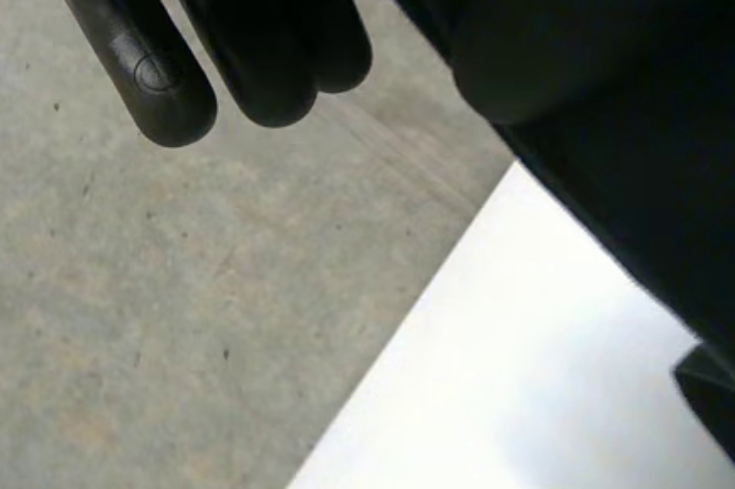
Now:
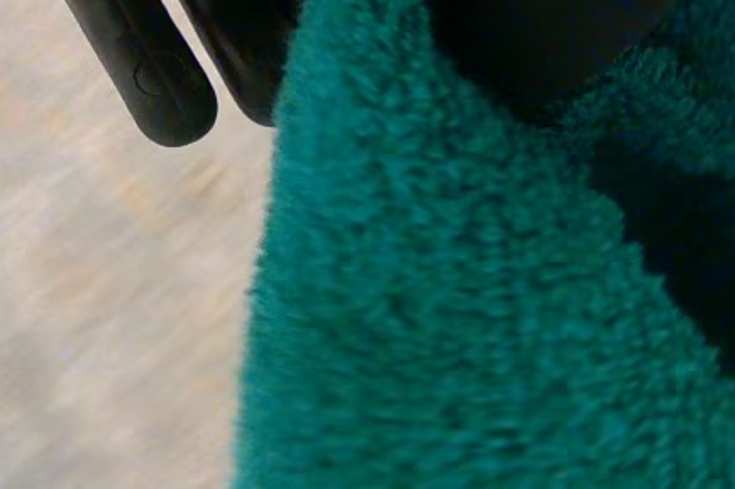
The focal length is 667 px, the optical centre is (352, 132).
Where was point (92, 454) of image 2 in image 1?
out of view
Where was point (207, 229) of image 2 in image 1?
out of view
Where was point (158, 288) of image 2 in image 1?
out of view
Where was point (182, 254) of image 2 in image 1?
out of view
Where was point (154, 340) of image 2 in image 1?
out of view
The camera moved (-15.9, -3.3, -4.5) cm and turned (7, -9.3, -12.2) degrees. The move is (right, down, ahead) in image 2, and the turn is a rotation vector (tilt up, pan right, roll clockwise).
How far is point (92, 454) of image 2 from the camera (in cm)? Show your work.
In image 1: out of view, so can't triangulate
Depth: about 52.9 cm
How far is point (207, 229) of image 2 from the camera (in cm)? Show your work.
In image 1: out of view, so can't triangulate
Depth: about 56.3 cm
